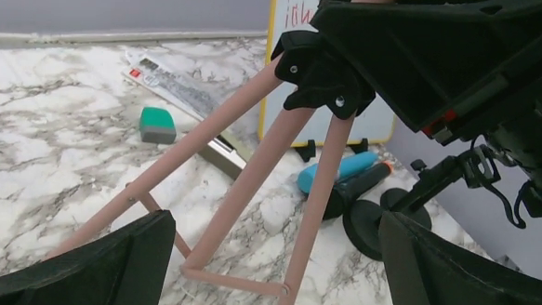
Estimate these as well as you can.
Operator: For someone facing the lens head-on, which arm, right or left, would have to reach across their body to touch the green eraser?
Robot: Left.
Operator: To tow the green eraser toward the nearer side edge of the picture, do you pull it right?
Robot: No.
